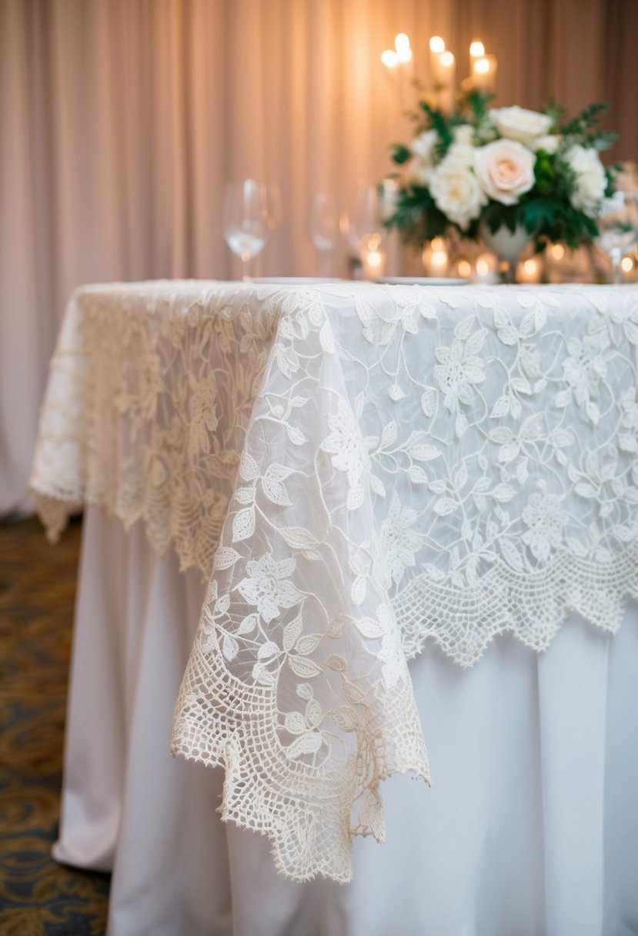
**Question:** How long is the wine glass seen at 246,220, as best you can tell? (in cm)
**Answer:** Probably 21.7 cm.

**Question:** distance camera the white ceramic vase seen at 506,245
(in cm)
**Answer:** 327.2 cm.

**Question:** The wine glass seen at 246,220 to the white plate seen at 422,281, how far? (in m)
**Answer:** Best guess: 0.583 m.

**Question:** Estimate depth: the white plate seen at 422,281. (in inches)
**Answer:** Around 108.4 in.

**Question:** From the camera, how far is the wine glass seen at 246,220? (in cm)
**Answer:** Close to 318.1 cm.

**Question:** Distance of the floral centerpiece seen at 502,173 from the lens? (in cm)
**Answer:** It's roughly 309.3 cm from the lens.

